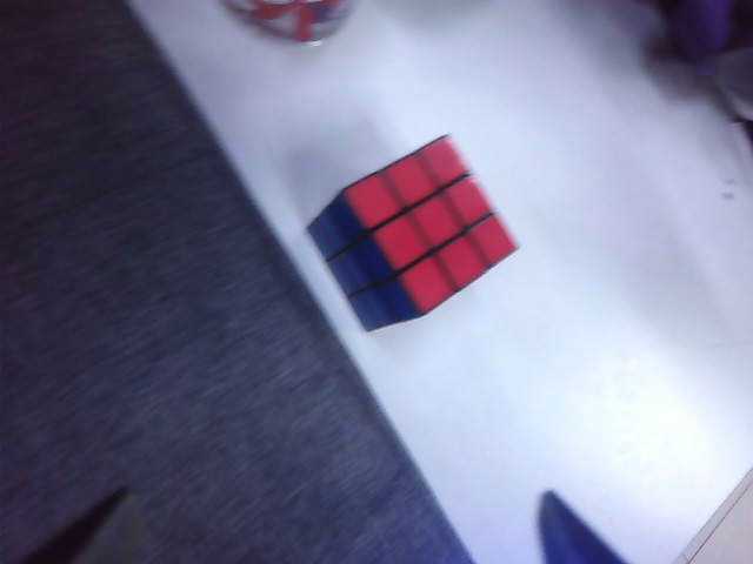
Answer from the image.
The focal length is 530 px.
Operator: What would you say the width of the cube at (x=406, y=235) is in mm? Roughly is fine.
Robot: roughly 74 millimeters
